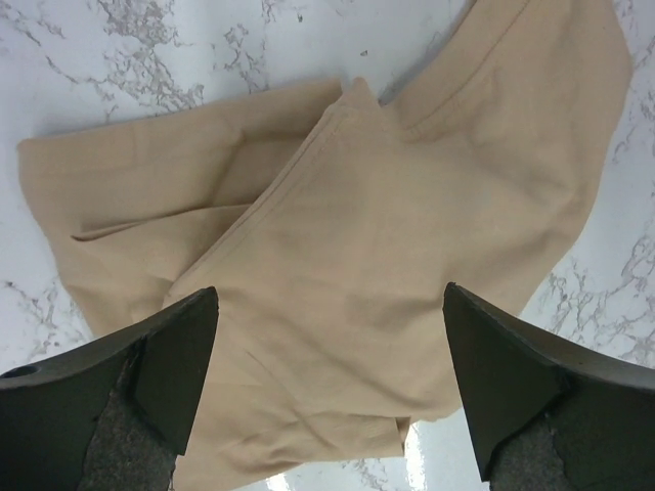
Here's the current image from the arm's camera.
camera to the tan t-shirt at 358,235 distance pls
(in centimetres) 21.5cm.
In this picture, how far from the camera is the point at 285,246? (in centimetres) 21.2cm.
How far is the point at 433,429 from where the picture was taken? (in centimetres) 31.9cm.
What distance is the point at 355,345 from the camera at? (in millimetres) 242mm.
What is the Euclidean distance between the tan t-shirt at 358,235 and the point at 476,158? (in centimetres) 8.9cm.
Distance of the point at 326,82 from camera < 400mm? Yes.
